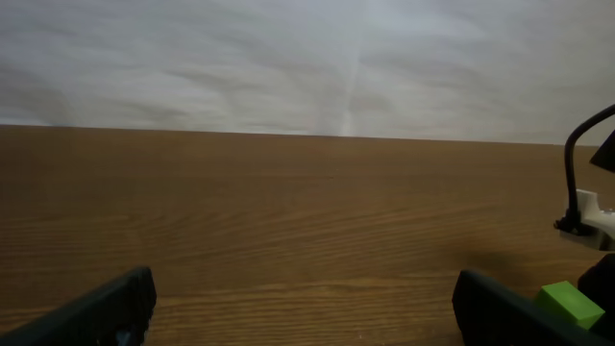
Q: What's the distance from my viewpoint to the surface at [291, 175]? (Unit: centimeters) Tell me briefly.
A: Estimated at 50.7 centimetres.
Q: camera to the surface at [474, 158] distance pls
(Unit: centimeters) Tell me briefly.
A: About 66.9 centimetres.
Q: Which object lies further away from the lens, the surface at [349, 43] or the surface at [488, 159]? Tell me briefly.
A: I'd go with the surface at [488, 159].
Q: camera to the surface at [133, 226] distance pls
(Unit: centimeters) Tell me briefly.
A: It's 35.9 centimetres away.
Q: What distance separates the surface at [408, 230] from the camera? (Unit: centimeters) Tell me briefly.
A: About 42.1 centimetres from the camera.
